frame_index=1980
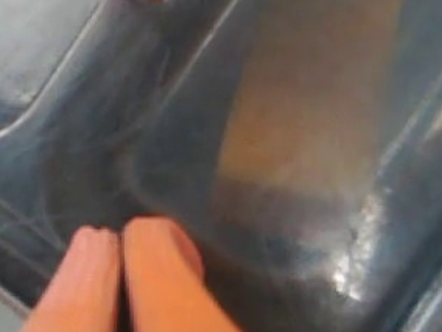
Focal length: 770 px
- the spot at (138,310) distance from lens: 9.3 centimetres.
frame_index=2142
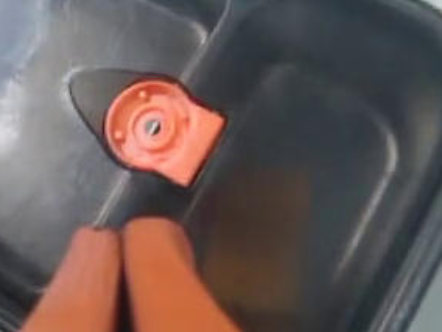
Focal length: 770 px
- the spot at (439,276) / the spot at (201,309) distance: 21.9 centimetres.
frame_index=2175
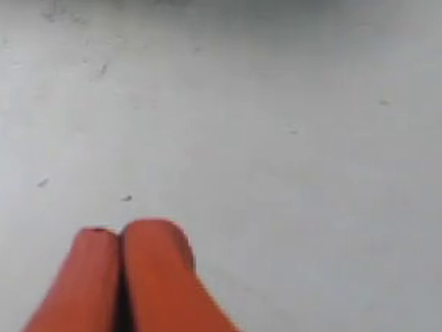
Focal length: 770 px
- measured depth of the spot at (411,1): 31.4 centimetres.
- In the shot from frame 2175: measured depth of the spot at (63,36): 34.0 centimetres.
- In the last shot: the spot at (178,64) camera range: 32.7 centimetres.
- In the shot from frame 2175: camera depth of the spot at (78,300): 9.3 centimetres.
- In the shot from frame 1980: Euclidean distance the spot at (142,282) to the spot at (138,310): 0.6 centimetres.
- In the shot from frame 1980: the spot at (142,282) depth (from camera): 9.8 centimetres.
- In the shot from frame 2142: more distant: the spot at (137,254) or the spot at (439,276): The spot at (439,276).
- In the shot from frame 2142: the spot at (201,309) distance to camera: 9.3 centimetres.
